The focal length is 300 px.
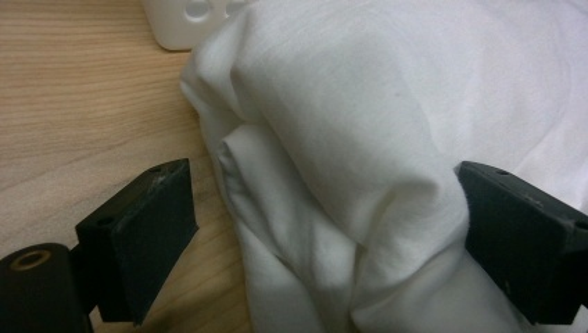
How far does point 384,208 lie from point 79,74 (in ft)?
0.370

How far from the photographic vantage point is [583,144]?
0.382 ft

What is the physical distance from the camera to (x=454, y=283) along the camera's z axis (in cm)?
7.3

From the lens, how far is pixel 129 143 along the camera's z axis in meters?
0.102

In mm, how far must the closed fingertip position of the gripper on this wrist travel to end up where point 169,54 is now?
81

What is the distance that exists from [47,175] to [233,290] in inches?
2.61

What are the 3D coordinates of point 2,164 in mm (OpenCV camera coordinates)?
(-86, -1, 88)

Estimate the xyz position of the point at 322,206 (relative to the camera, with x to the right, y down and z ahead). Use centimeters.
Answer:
(0.7, 1.0, 7.6)

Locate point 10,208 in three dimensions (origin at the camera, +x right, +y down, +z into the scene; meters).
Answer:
(-0.080, 0.012, 0.084)

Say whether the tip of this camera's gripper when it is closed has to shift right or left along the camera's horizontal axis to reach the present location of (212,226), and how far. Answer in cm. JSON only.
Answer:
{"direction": "left", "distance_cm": 3.6}

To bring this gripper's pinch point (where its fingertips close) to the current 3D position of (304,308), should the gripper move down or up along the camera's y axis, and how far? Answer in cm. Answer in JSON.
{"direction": "down", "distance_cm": 3.0}

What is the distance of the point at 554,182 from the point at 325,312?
0.319ft

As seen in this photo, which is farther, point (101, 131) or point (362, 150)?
point (101, 131)

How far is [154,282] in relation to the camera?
0.228 ft

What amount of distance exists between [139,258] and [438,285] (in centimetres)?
6.8

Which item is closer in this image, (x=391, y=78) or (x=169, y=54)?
(x=391, y=78)

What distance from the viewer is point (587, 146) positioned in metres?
0.118

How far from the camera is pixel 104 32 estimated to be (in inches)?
4.60

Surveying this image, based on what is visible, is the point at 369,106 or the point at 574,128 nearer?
the point at 369,106

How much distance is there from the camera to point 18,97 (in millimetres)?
97

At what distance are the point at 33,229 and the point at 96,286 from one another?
41mm

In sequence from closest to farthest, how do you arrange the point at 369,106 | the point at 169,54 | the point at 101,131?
1. the point at 369,106
2. the point at 101,131
3. the point at 169,54

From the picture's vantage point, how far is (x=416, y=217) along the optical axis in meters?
0.068

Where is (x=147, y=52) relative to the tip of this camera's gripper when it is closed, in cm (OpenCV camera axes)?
(-6.8, -5.3, 0.6)

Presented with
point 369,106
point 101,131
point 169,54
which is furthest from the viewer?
point 169,54

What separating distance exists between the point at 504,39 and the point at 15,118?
0.527 feet

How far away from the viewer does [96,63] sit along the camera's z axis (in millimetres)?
110
